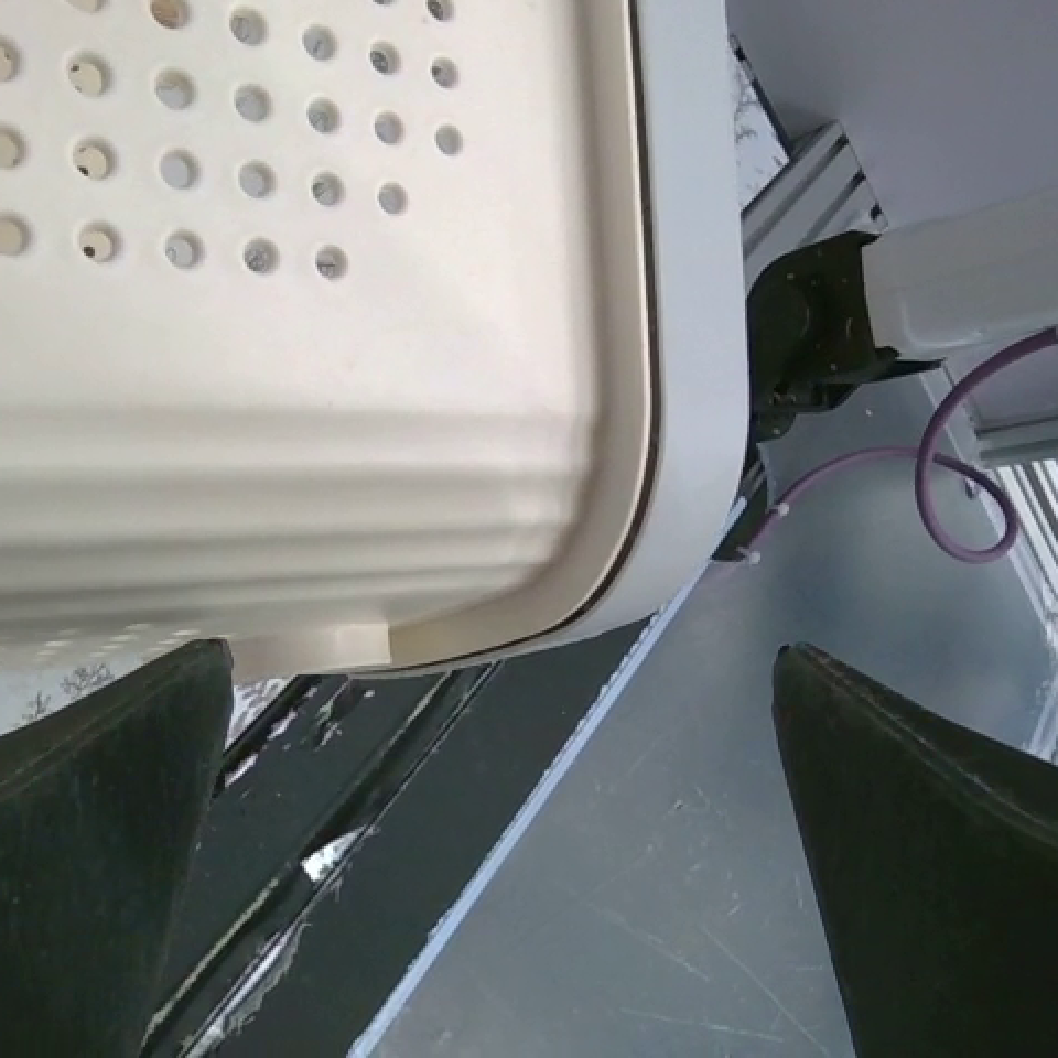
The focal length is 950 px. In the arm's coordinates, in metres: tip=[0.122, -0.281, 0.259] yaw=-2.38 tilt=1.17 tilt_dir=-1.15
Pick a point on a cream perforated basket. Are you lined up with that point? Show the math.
Cream perforated basket: at (153, 325)
Spot straight below the gripper: (328, 671)
Gap right in the image ≈ -0.058 m
Gap up in the image ≈ 0.041 m
Image right, in the arm's axes = (cos(yaw), sin(yaw)) = (cos(-2.38), sin(-2.38)) = (-0.724, -0.690)
Image up, in the arm's axes = (-sin(yaw), cos(yaw)) = (0.690, -0.724)
Move = gap right · image right + gap up · image up = -0.058 · (-0.724, -0.690) + 0.041 · (0.690, -0.724) = (0.070, 0.010) m
Target = tip + move = (0.122, -0.281) + (0.070, 0.010) = (0.192, -0.271) m
Distance to move = √(0.070² + 0.010²) = 0.071 m
Lined up (within 0.02 m)? 0.071 ≥ 0.02, so no
